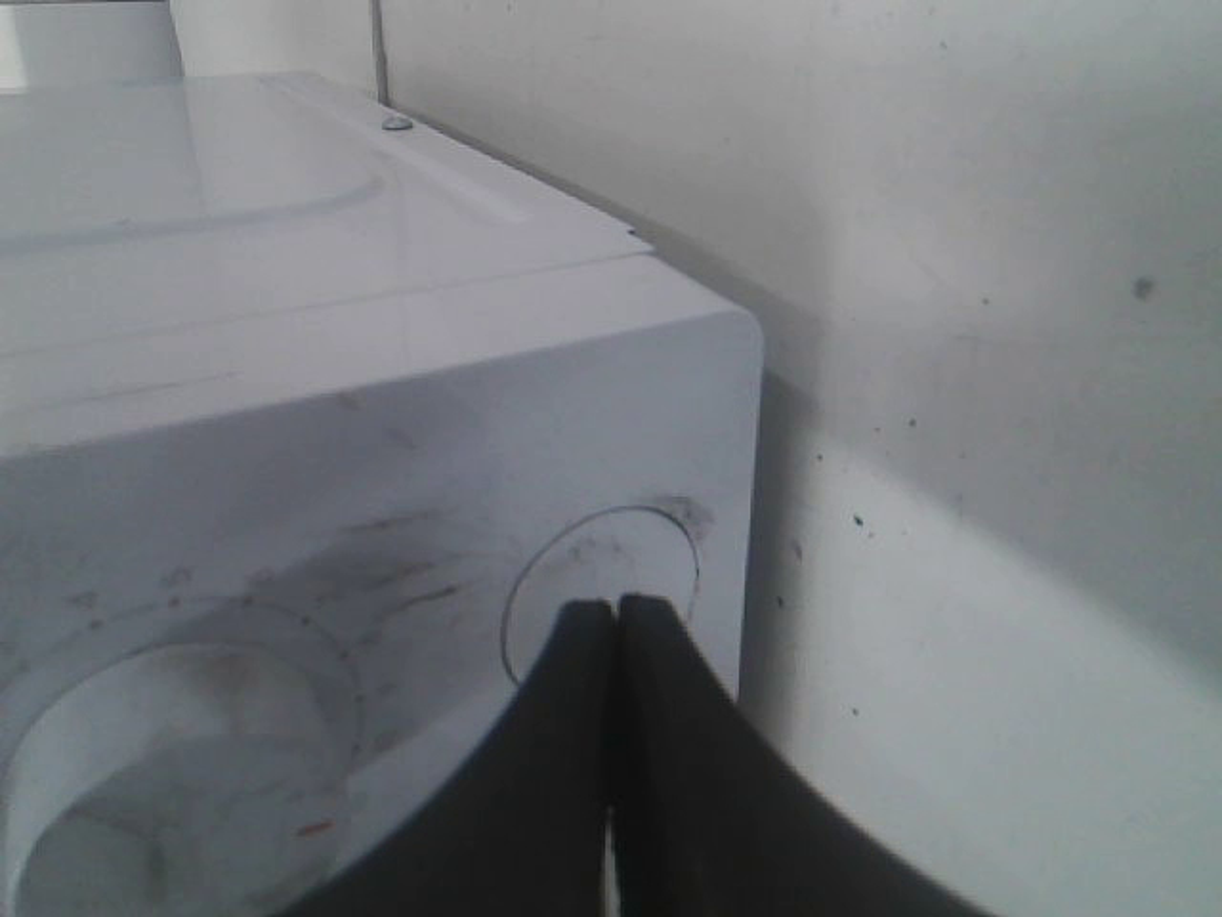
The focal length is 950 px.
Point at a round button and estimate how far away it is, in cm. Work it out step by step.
Pixel: (610, 551)
Opposite edges: (502, 621), (690, 540)
Size in the image = √((690 − 502)² + (621 − 540)²) = 205 px
Actual size ≈ 3.3 cm
Depth = focal length × actual size / size in the image = 950 × 3.3 / 205 = 15.3 cm
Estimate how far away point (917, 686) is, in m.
0.16
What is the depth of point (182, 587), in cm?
11.5
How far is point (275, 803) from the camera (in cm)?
11.3
